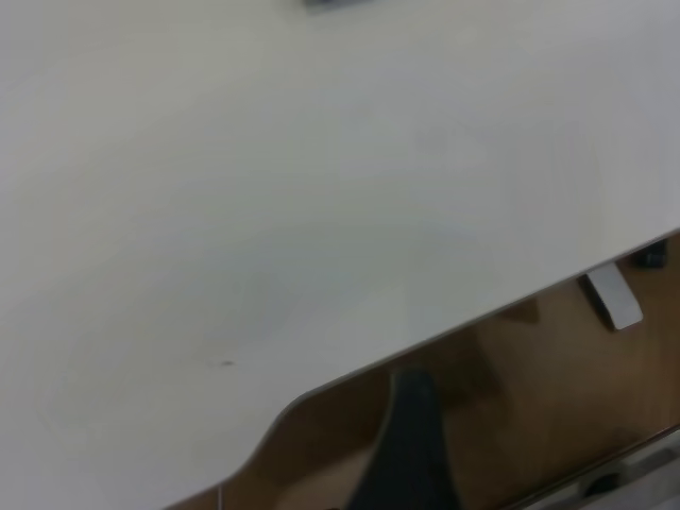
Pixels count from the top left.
please estimate depth for pixel x=630, y=133

Somewhere near 46.7cm.

whats closer to the camera pixel x=425, y=429 or pixel x=387, y=31

Closer: pixel x=425, y=429

what depth is pixel x=276, y=193 at

About 43.1cm.

